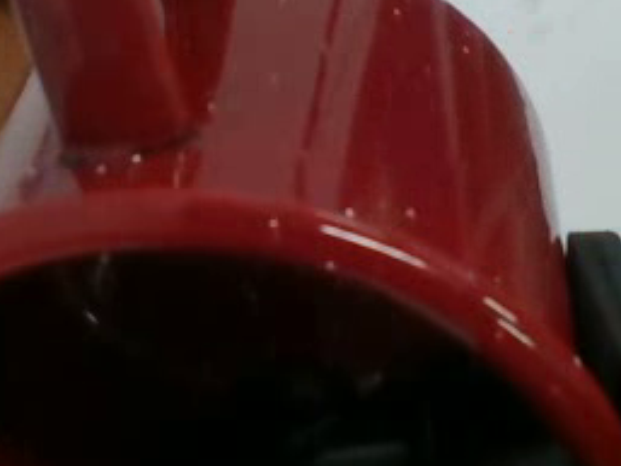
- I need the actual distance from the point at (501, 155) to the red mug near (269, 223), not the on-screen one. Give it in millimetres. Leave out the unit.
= 49
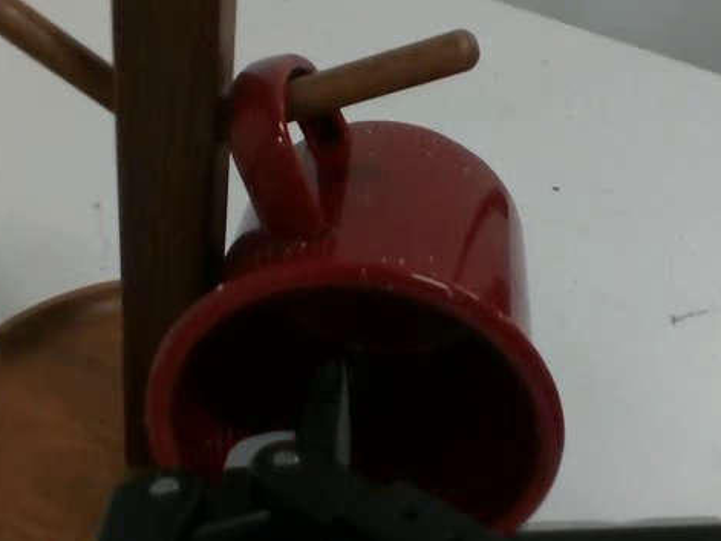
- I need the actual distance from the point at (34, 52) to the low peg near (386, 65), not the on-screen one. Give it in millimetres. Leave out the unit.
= 79
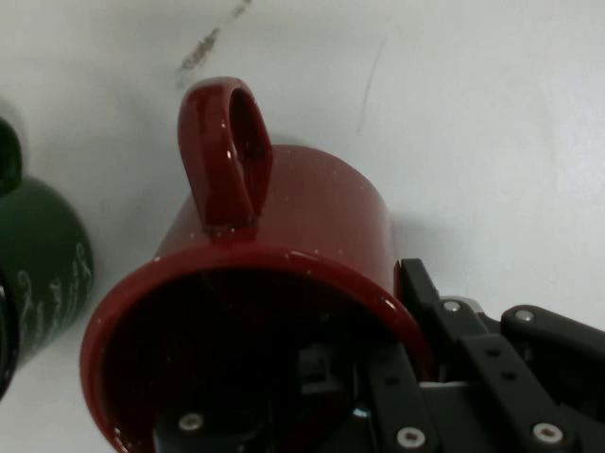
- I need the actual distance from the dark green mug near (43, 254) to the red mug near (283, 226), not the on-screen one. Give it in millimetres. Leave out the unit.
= 113
